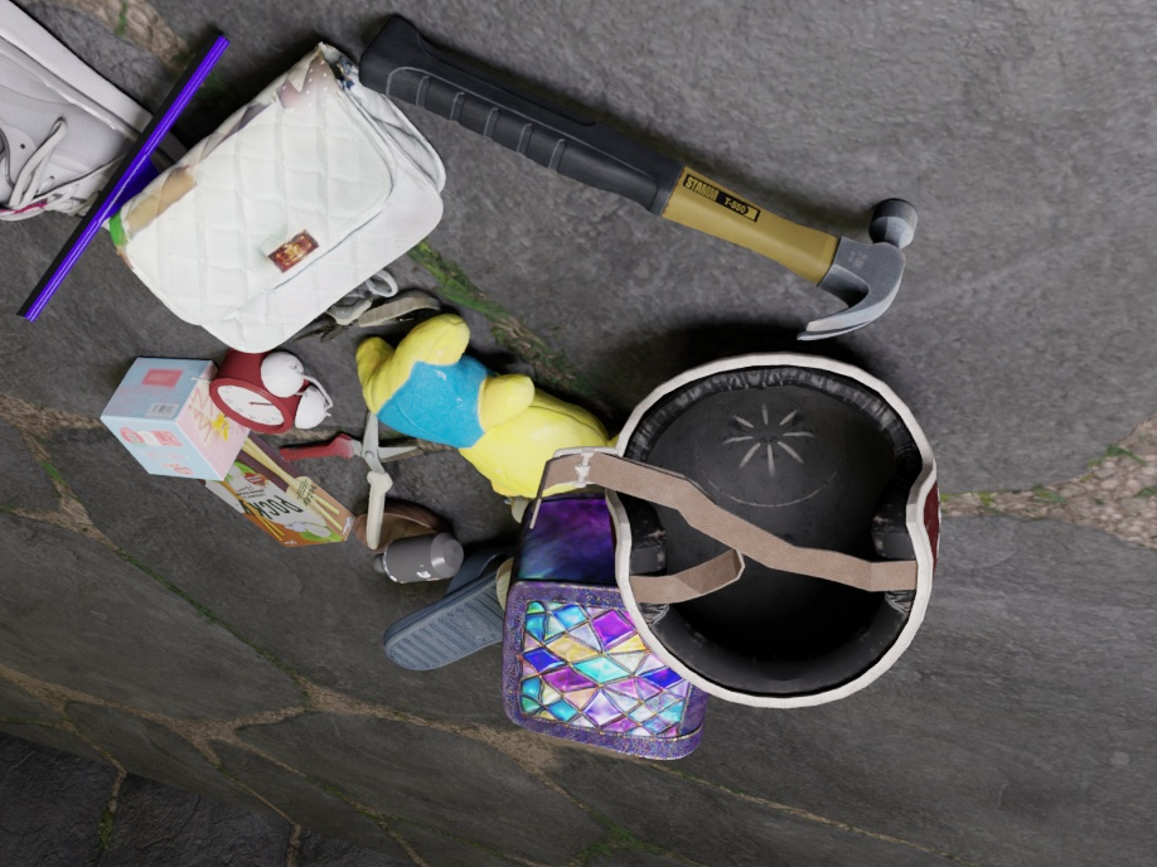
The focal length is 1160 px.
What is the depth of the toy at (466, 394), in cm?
94.2
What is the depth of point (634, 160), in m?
0.652
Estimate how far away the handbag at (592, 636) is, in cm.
99.0
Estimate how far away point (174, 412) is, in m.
1.073
